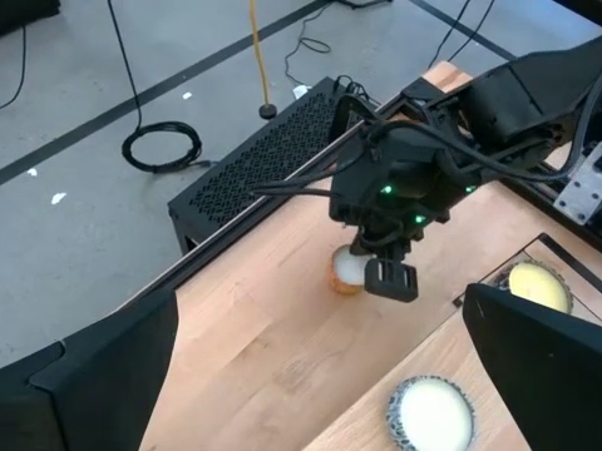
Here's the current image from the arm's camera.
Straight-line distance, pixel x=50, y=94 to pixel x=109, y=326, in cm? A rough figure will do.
211 cm
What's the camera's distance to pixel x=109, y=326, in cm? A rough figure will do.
8 cm
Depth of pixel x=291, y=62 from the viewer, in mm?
2105 mm
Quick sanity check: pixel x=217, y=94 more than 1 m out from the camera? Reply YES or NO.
YES
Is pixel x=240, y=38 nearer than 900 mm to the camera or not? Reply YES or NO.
NO
